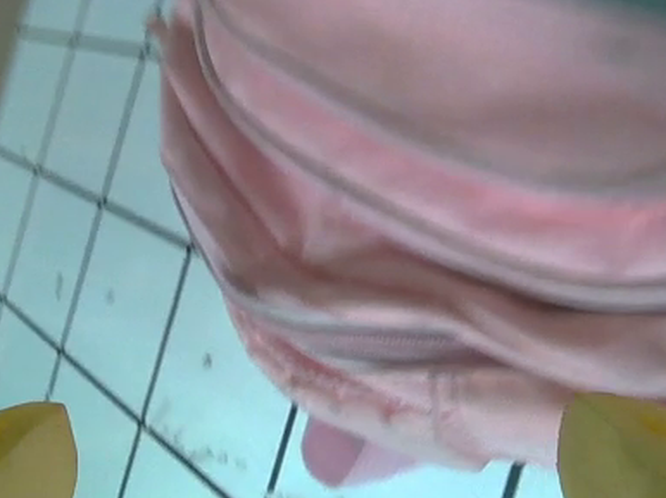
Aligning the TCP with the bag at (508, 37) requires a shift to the right.
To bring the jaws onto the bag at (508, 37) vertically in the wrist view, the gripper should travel 3 cm up.
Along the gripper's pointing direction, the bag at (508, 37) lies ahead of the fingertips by 11 cm.
